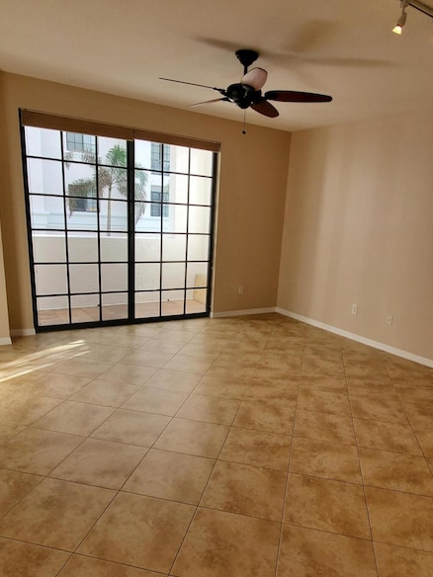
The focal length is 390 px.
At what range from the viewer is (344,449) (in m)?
2.47

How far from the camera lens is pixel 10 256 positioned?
424 cm

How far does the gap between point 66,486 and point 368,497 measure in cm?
164

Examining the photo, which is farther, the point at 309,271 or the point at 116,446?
the point at 309,271

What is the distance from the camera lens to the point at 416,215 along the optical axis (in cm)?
418

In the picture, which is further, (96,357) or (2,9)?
(96,357)

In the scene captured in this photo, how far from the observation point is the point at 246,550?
5.43 ft

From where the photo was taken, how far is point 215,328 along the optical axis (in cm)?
509

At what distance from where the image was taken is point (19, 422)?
266 cm

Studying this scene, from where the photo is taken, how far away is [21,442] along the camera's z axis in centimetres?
243

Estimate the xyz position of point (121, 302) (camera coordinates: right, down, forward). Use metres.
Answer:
(-1.23, 0.20, 5.09)

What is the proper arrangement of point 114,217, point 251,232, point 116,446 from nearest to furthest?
1. point 116,446
2. point 114,217
3. point 251,232

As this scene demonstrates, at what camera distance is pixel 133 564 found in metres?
1.58

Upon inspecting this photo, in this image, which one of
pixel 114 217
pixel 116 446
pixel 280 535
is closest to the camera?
pixel 280 535

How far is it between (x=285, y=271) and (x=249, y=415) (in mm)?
3433

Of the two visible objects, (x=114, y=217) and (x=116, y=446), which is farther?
(x=114, y=217)

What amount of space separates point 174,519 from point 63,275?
3.50m

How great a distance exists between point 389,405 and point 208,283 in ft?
10.3

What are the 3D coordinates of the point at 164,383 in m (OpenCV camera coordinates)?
(-0.45, 0.84, 3.35)

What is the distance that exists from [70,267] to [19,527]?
3.32 metres

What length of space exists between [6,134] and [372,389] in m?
4.28

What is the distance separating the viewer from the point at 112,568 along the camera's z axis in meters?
1.55

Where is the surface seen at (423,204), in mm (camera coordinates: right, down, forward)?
(2183, -877, 4122)
